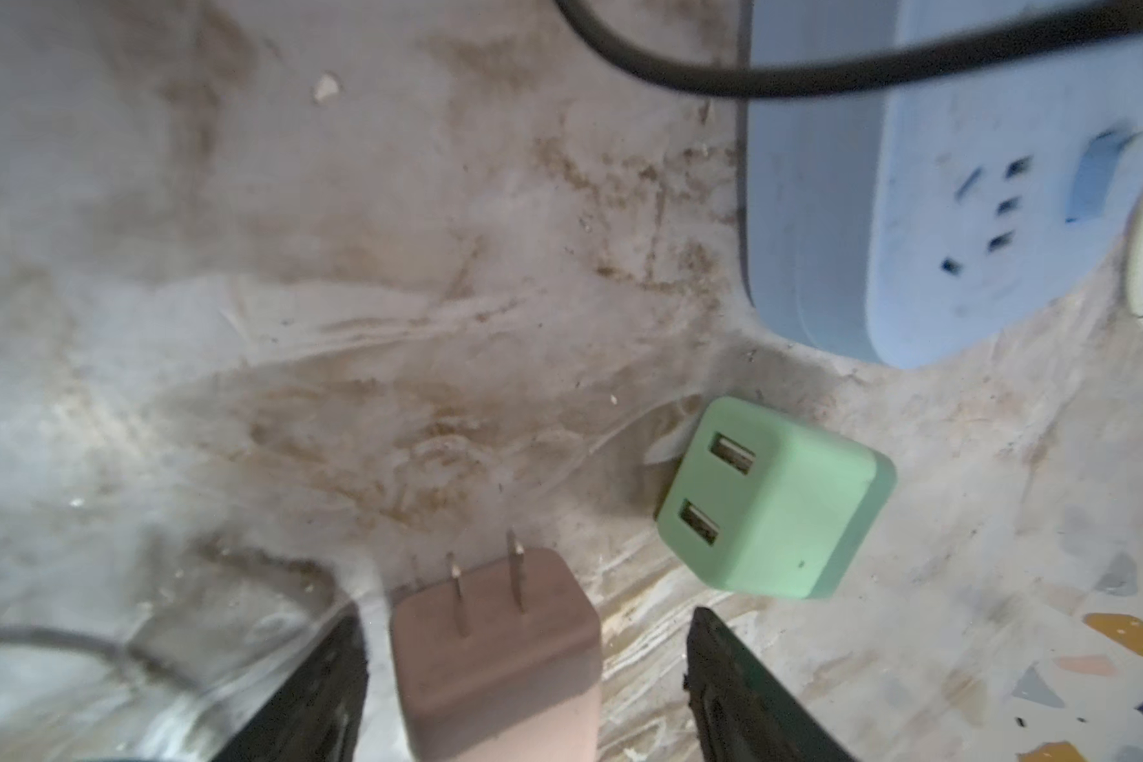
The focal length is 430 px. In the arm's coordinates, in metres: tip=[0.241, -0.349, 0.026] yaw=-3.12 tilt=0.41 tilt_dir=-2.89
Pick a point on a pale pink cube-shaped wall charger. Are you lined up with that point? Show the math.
Pale pink cube-shaped wall charger: pixel (492, 665)
Spot straight below the gripper: (520, 636)
Gap right in the picture ≈ -0.011 m
Gap up in the picture ≈ 0.011 m (as if seen from straight overhead; perspective puts the point's pixel below the landing spot)
Picture right, in the arm's axes = (cos(yaw), sin(yaw)) = (cos(-3.12), sin(-3.12)) = (-1.000, -0.022)
Picture up, in the arm's axes = (-sin(yaw), cos(yaw)) = (0.022, -1.000)
Move = gap right × picture right + gap up × picture up = -0.011 × (-1.000, -0.022) + 0.011 × (0.022, -1.000) = (0.011, -0.011) m
New position = tip + move = (0.241, -0.349) + (0.011, -0.011) = (0.252, -0.360) m
Distance to move = √(0.011² + (-0.011)²) = 0.016 m
Lined up (within 0.02 m)? 0.016 < 0.02, so yes
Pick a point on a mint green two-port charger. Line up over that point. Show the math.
Mint green two-port charger: pixel (774, 505)
Spot straight below the gripper: (520, 636)
Gap right in the picture ≈ 0.055 m
Gap up in the picture ≈ 0.025 m
Picture right, in the arm's axes = (cos(yaw), sin(yaw)) = (cos(-3.12), sin(-3.12)) = (-1.000, -0.022)
Picture up, in the arm's axes = (-sin(yaw), cos(yaw)) = (0.022, -1.000)
Move = gap right × picture right + gap up × picture up = 0.055 × (-1.000, -0.022) + 0.025 × (0.022, -1.000) = (-0.054, -0.026) m
New position = tip + move = (0.241, -0.349) + (-0.054, -0.026) = (0.187, -0.375) m
Distance to move = √((-0.054)² + (-0.026)²) = 0.060 m
Lined up before moving (within 0.02 m)? 0.060 ≥ 0.02, so no
